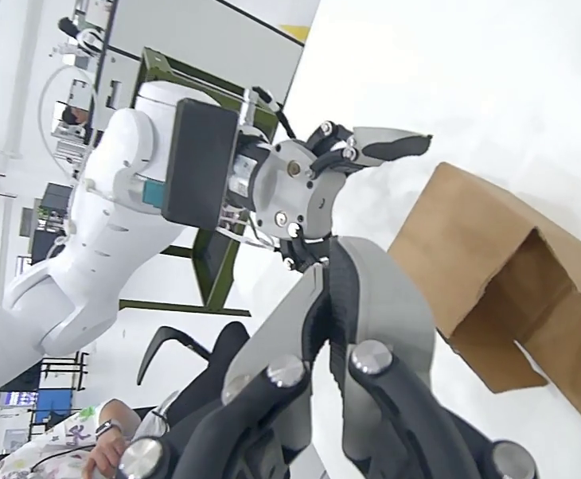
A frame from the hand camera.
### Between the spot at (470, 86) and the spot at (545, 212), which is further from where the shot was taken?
spot at (470, 86)

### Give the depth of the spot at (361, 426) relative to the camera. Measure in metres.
0.080

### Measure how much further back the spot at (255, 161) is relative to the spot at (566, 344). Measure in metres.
0.082

